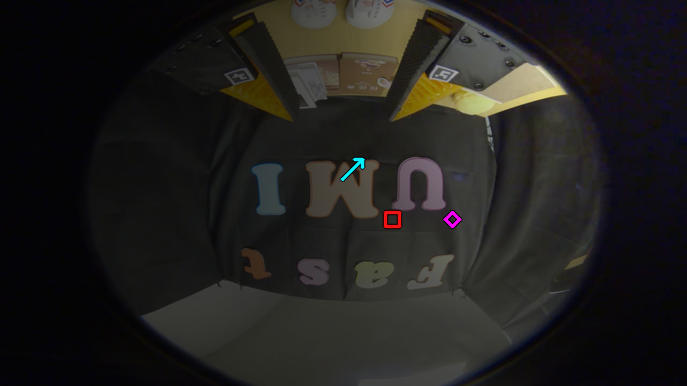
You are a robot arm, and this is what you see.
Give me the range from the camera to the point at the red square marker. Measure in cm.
90.9
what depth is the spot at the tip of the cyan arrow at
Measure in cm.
87.1
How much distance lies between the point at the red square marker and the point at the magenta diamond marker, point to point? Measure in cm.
38.7
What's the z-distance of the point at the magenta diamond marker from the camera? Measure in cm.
88.1
